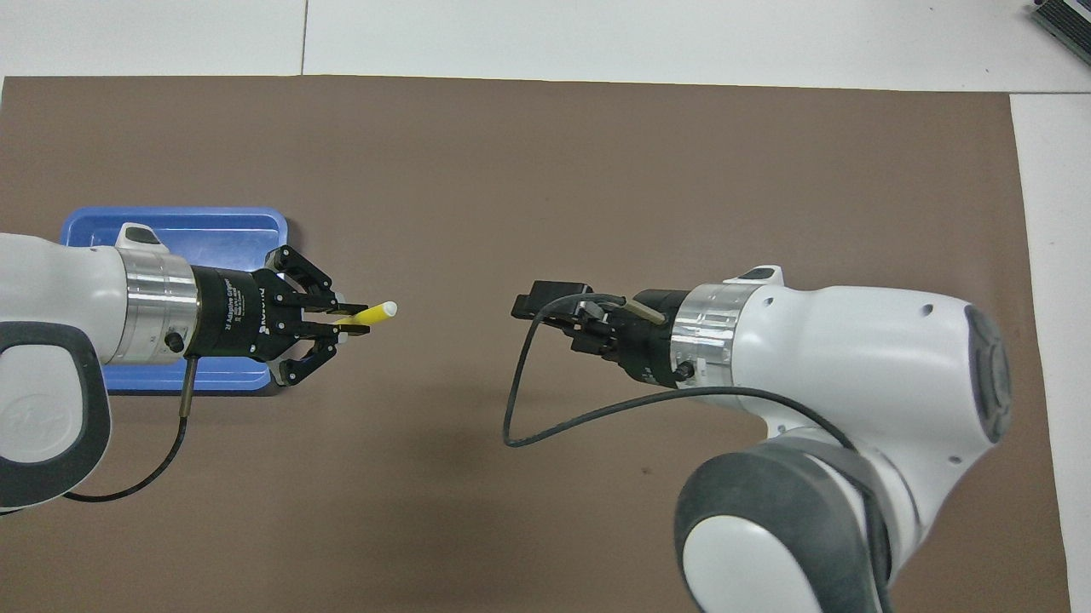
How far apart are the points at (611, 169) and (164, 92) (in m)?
0.720
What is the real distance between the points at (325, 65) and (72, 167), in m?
0.421
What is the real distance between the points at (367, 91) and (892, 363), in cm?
86.0
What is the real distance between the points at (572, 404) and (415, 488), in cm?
25.7
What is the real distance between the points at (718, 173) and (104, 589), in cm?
108.1
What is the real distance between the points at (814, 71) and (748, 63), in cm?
10.7
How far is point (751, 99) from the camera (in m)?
0.936
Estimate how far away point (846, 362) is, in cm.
32.1
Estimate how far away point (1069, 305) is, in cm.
89.0
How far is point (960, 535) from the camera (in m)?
0.840
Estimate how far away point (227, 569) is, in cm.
81.6
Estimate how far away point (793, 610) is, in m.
0.268
